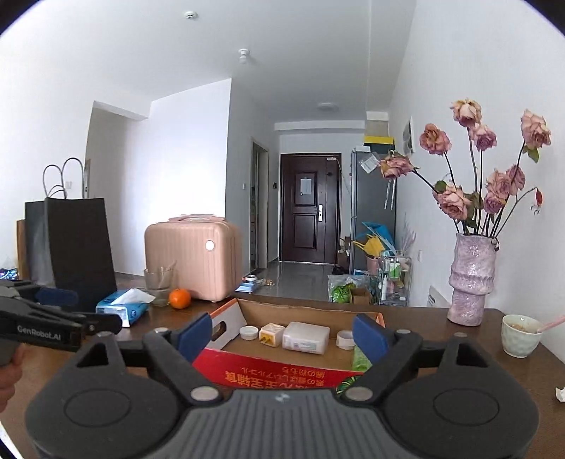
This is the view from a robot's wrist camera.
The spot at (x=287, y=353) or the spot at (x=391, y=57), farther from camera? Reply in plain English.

From the camera's viewpoint, the farther of the spot at (x=287, y=353) and the spot at (x=391, y=57) is the spot at (x=391, y=57).

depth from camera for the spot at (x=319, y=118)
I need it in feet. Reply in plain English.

The camera sees the spot at (x=319, y=118) at a depth of 13.4 feet.

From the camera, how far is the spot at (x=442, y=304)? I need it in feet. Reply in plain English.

The image puts the spot at (x=442, y=304) at a depth of 4.0 feet.

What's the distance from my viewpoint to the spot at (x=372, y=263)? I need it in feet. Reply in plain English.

From the viewpoint of this photo, the spot at (x=372, y=263) is 8.8 feet away.

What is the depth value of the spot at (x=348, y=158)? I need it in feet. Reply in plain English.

The spot at (x=348, y=158) is at a depth of 14.9 feet.

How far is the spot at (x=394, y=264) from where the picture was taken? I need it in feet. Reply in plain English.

The camera's distance to the spot at (x=394, y=264) comes out to 6.4 feet.

